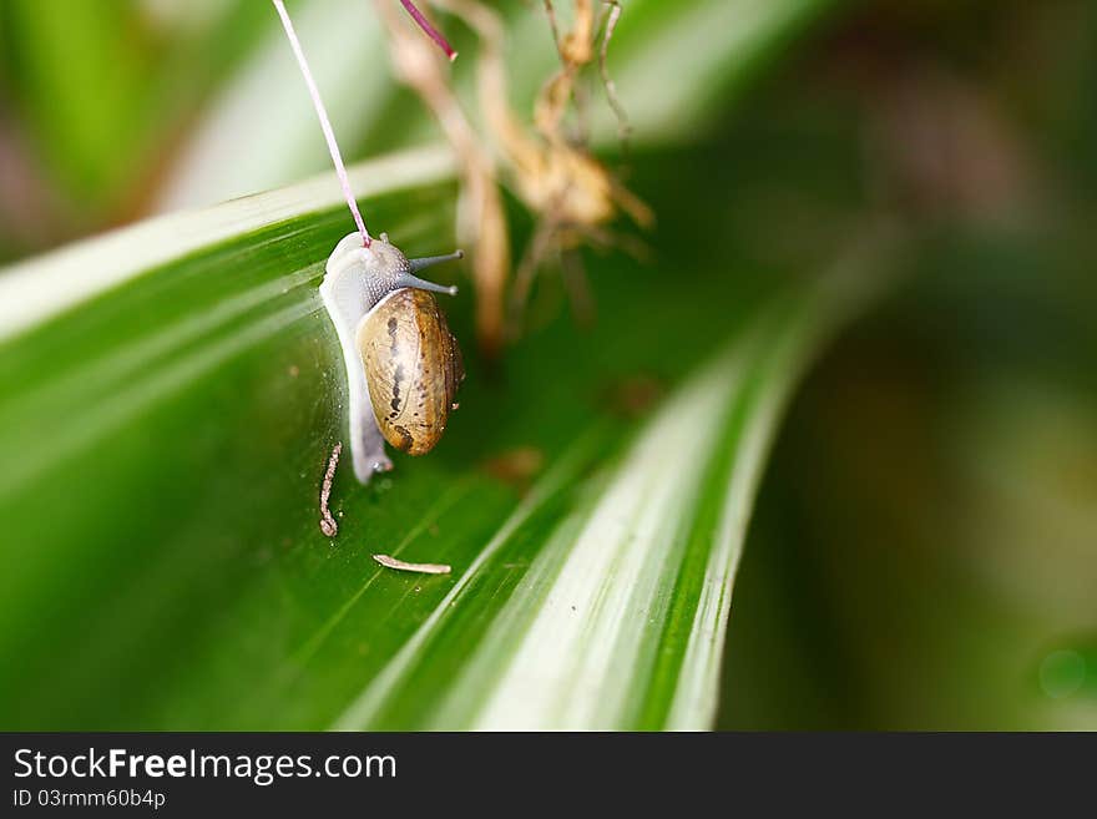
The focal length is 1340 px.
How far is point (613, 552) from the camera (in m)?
0.09
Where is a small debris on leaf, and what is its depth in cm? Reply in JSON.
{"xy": [327, 494], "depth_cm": 8.2}
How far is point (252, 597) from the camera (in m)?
0.08
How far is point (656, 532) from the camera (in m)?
0.09
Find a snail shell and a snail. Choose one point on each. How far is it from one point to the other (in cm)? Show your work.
Snail shell: pixel (410, 368), depth ≈ 8.5 cm
Snail: pixel (390, 349), depth ≈ 8.6 cm
Offset across the image ≈ 0.2 cm
Depth offset = 8.6 − 8.5 = 0.1 cm
Straight-line distance = √(offset across the image² + depth offset²) = √(0.2² + 0.1²) = 0.2 cm
